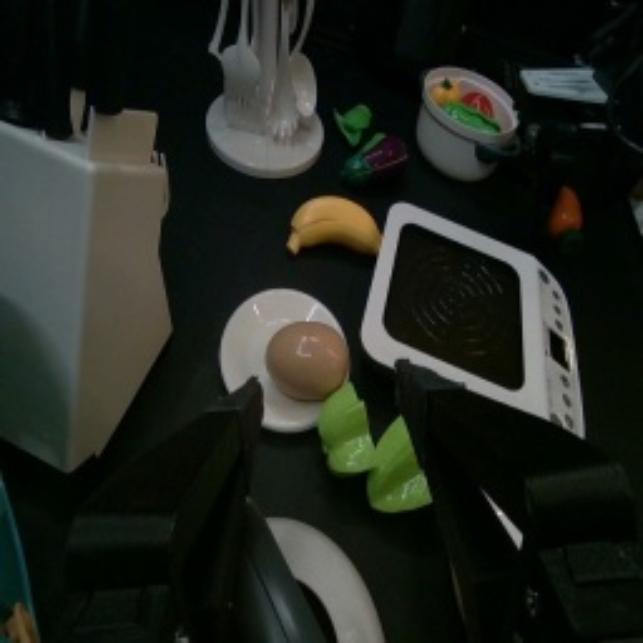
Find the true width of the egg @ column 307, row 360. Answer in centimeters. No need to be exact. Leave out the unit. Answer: 5
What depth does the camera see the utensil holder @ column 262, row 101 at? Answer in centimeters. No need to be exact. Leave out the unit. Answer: 38
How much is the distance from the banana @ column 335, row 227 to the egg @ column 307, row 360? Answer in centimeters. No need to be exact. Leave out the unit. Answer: 11
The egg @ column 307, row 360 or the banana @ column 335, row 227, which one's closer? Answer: egg
